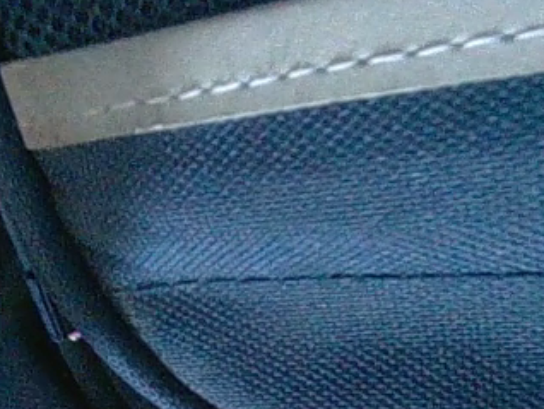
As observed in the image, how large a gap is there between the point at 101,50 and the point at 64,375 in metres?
0.059

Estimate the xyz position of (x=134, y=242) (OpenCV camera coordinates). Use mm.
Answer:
(-17, 5, 82)

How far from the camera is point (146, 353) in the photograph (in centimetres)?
8.6

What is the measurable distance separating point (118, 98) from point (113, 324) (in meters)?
0.029

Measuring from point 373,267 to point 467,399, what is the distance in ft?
0.059

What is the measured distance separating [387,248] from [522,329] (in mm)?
16

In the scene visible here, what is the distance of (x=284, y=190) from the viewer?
0.074 meters

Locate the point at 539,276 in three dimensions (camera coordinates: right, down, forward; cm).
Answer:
(2.7, 0.7, 7.0)

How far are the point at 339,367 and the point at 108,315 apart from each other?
3.1 cm

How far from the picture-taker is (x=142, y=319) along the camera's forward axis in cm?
8.6

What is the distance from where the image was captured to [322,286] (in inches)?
3.08

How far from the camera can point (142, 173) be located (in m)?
0.079

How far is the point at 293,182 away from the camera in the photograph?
0.073 meters

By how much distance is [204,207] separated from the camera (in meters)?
0.078

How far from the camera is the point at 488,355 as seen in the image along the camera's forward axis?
2.84 inches

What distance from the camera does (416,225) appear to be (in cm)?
7.2

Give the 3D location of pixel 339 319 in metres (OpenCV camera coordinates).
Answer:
(0.008, 0.013, 0.078)

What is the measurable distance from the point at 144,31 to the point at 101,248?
0.028 metres
